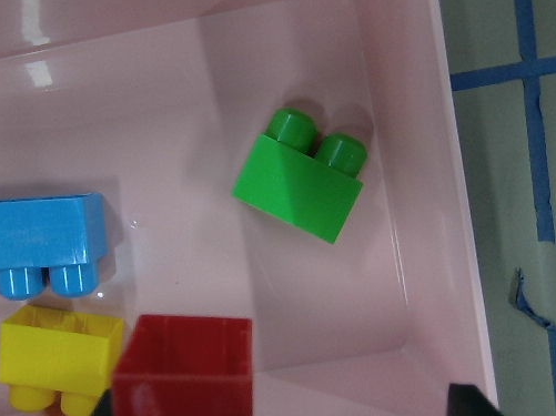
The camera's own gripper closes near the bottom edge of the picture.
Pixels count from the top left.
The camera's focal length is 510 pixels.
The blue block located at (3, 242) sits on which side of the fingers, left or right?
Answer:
left
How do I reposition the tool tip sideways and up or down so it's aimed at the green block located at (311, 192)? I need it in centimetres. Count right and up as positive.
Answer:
2.1, 5.8
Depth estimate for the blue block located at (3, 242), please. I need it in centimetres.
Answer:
28.1
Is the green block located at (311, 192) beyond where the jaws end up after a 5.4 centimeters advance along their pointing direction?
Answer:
yes
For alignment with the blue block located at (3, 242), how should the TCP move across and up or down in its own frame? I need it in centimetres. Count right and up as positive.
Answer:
-14.7, 3.0
